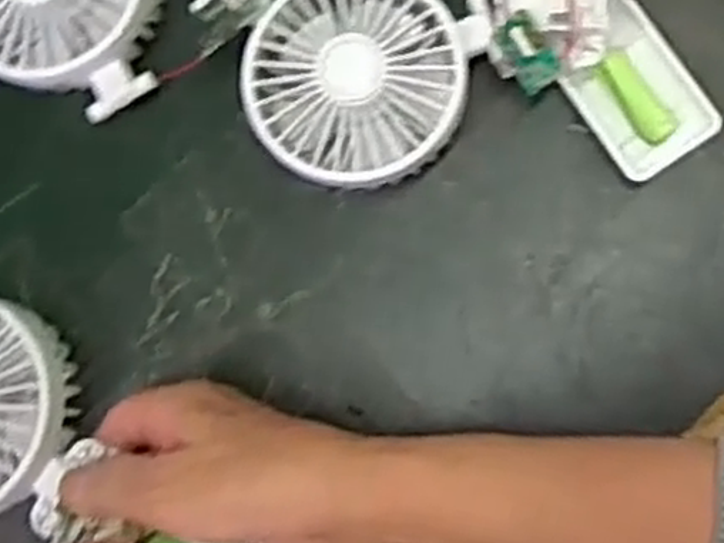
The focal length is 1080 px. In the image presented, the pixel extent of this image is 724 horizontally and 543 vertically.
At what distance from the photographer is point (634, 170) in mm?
433

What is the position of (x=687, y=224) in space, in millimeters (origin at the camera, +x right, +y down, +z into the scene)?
(136, -20, 436)

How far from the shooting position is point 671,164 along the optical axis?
0.43 metres

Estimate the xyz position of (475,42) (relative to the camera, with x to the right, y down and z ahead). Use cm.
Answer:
(4.7, -9.4, 43.0)

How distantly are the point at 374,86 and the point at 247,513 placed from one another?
0.548 feet

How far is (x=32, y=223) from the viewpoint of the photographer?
48.1cm

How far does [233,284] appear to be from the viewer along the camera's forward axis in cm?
47.0

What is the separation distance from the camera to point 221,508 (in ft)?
1.26

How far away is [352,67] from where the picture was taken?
425 millimetres

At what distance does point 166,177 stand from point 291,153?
73mm

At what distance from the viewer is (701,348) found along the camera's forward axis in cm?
43.2

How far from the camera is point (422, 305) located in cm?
45.5

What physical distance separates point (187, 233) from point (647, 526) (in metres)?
0.23

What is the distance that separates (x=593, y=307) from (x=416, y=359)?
0.251 ft

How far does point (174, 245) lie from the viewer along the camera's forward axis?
1.558 feet

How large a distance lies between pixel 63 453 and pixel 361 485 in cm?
13.4

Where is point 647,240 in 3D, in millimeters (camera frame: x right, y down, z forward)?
(120, -13, 439)
